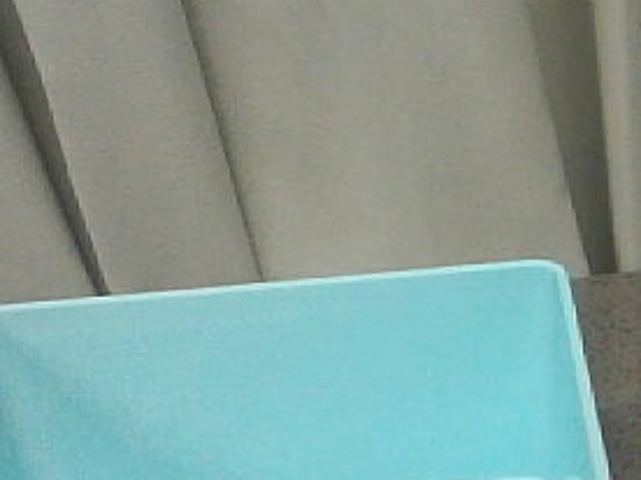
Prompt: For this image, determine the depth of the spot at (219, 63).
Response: About 64.9 cm

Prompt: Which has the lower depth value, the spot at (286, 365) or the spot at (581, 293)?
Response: The spot at (286, 365)

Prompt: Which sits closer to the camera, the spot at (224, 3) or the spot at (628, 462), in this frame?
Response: The spot at (628, 462)

